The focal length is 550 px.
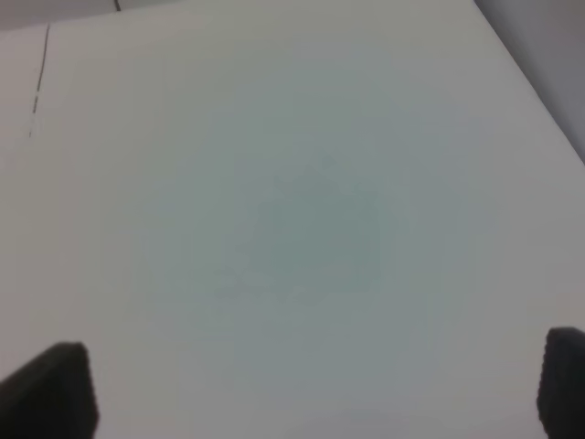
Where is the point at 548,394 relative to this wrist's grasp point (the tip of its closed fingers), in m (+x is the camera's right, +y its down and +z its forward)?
(0.049, 0.005, -0.004)

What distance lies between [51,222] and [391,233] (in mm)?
285

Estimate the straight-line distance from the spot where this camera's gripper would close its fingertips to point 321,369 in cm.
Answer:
25.8

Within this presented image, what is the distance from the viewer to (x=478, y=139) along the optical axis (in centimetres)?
48.8

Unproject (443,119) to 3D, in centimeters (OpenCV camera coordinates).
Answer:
(14.1, -9.5, 50.9)

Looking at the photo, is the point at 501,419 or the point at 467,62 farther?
the point at 467,62

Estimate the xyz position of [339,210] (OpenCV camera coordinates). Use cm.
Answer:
(4.0, -1.0, 45.2)

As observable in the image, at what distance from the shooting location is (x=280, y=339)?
38.4 centimetres

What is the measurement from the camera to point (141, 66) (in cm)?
60.2

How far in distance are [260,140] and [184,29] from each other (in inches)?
8.49

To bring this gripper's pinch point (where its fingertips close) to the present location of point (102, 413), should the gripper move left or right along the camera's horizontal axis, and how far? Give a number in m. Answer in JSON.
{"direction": "left", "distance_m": 0.127}

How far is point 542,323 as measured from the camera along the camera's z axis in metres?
0.375

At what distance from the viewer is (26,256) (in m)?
0.451

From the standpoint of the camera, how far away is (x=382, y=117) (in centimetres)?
51.8

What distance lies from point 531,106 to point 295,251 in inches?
10.36

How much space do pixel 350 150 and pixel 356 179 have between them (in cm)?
3.6

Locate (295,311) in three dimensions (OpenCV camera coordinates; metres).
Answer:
(0.004, 0.064, 0.397)

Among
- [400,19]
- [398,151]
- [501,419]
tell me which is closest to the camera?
[501,419]

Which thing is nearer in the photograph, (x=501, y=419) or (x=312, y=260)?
(x=501, y=419)

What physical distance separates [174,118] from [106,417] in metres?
0.293

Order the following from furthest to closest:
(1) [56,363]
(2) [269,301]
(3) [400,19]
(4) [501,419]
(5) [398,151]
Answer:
(3) [400,19], (5) [398,151], (2) [269,301], (4) [501,419], (1) [56,363]

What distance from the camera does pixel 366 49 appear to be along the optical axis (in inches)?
23.03

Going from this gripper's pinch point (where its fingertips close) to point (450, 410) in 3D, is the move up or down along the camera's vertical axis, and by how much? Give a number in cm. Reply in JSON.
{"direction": "down", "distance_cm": 8.5}

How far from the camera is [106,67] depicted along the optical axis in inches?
23.86

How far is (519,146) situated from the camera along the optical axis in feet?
1.570

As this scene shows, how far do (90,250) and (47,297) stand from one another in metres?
0.049

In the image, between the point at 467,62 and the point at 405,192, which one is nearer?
the point at 405,192
